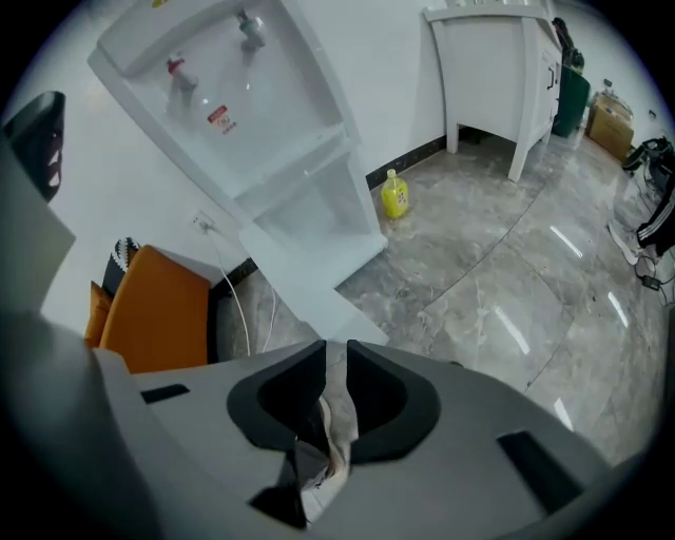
Out of the spot at [257, 341] and the spot at [446, 303], closest to the camera is the spot at [446, 303].
The spot at [471, 198] and the spot at [431, 146] are 45 cm apart.
Of the spot at [471, 198] and the spot at [431, 146], the camera is closer to the spot at [471, 198].
The image puts the spot at [446, 242] at a depth of 52 cm.
The camera depth at the spot at [461, 292] is 42 cm.
The spot at [446, 180] and the spot at [257, 341] are 117 cm apart.
